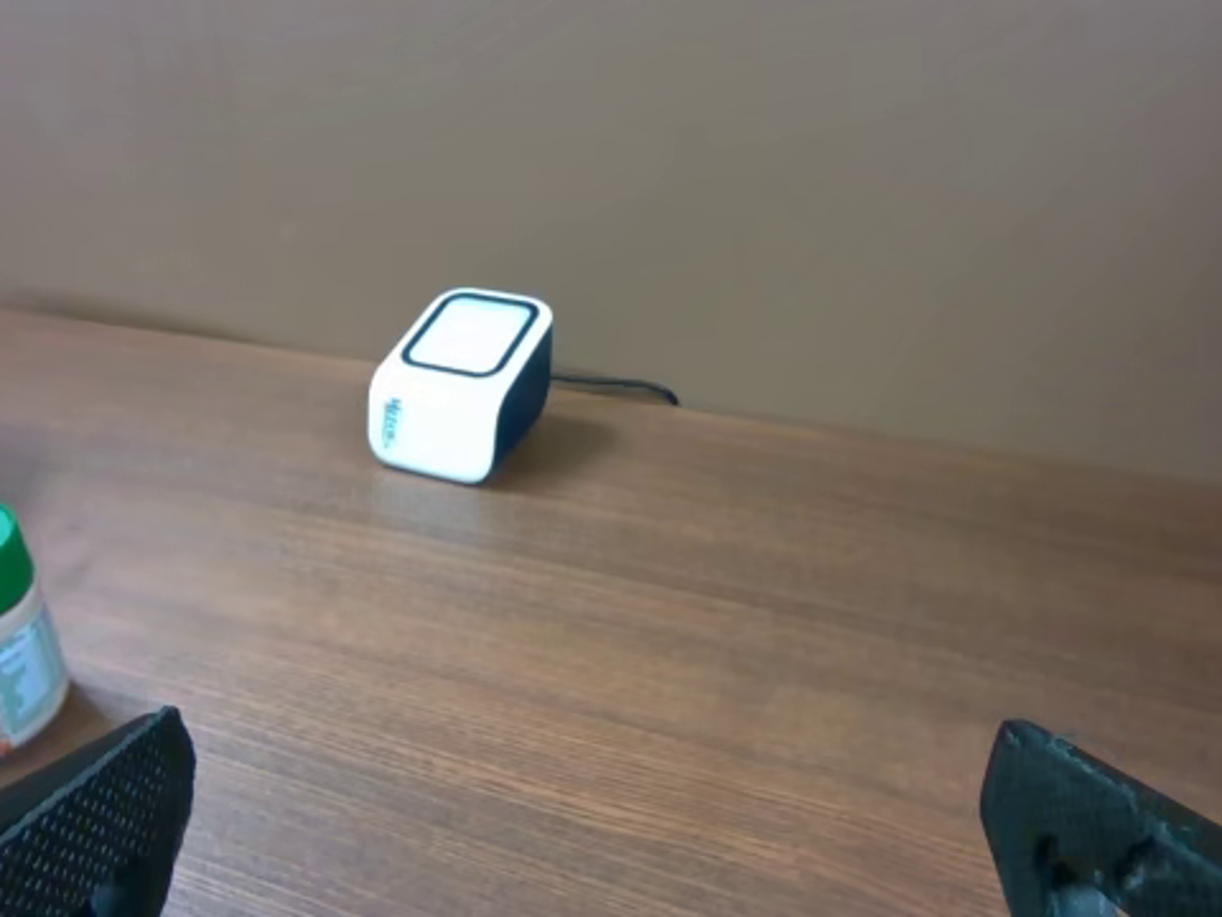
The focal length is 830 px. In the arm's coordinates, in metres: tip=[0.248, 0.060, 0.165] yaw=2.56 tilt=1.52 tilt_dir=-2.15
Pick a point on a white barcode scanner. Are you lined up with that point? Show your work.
White barcode scanner: pixel (462, 378)
Spot straight below the gripper: below the image
Gap right in the image ≈ -0.075 m
Gap up in the image ≈ 0.400 m
Image right, in the arm's axes = (cos(yaw), sin(yaw)) = (cos(2.56), sin(2.56)) = (-0.836, 0.549)
Image up, in the arm's axes = (-sin(yaw), cos(yaw)) = (-0.549, -0.836)
Move = gap right × image right + gap up × image up = -0.075 × (-0.836, 0.549) + 0.400 × (-0.549, -0.836) = (-0.157, -0.376) m
Target = tip + move = (0.248, 0.060) + (-0.157, -0.376) = (0.091, -0.316) m
Distance to move = √((-0.157)² + (-0.376)²) = 0.407 m
Lined up (within 0.02 m)? 0.407 ≥ 0.02, so no
